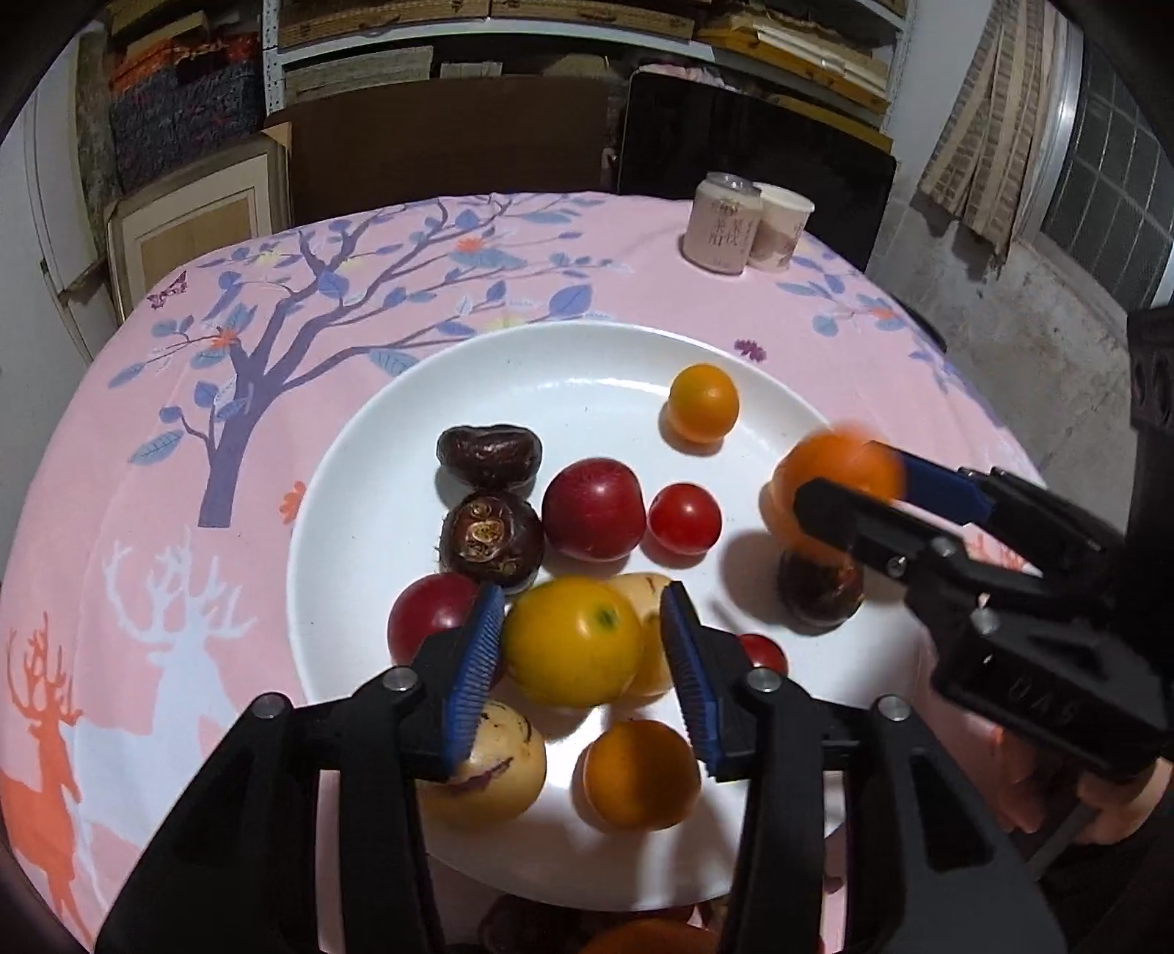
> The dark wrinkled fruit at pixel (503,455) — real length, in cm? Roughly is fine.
4 centimetres
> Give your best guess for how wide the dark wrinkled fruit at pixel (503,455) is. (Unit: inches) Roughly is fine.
1 inch
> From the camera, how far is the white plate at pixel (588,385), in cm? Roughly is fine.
24 centimetres
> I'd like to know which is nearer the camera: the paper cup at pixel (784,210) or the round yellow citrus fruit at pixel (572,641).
the round yellow citrus fruit
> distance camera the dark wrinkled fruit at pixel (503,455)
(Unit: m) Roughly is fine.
0.17 metres
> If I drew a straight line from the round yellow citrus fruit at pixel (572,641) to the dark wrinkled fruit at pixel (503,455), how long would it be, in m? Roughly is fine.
0.08 metres
